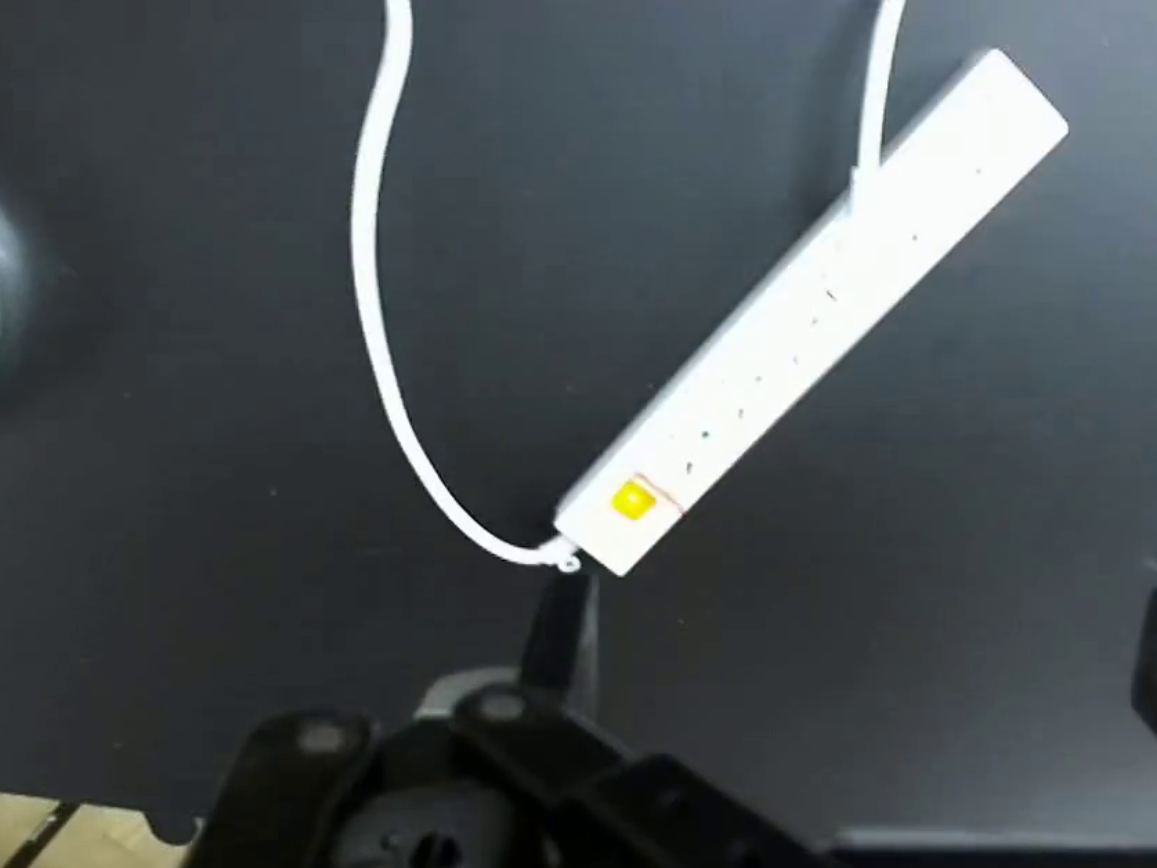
How long is the white power strip in actual size? [centimeters] 32.6 cm.
How broad is the white power strip? [centimeters] 5.6 cm.
